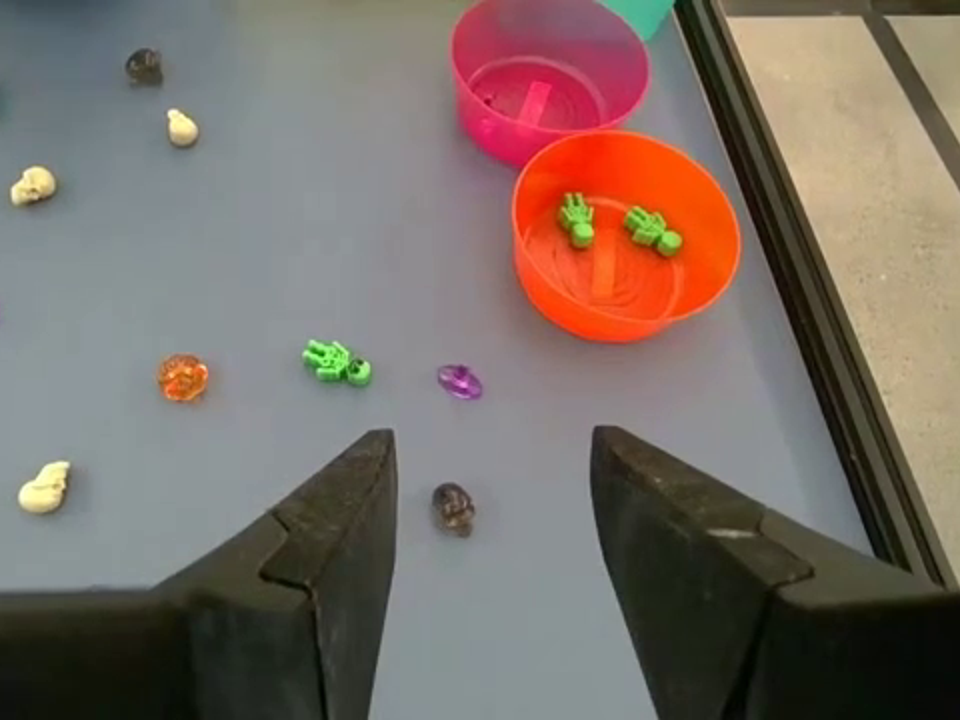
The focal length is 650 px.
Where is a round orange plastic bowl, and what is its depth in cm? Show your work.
Position in the image: (613, 291)
Edges: (515, 236), (739, 236)
Span in pixels = 739 - 515 = 224 px
Actual span ~ 11.5 cm
Depth = focal length * actual span / span in pixels = 650 * 11.5 / 224 = 33.4 cm
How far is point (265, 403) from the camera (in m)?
0.321
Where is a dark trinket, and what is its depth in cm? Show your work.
Position in the image: (453, 501)
Edges: (453, 483), (453, 533)
Span in pixels = 533 - 483 = 50 px
Actual span ~ 2.2 cm
Depth = focal length * actual span / span in pixels = 650 * 2.2 / 50 = 28.6 cm
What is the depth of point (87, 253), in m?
0.348
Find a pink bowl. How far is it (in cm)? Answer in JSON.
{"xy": [549, 61], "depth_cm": 42.7}
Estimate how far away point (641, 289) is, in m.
0.363
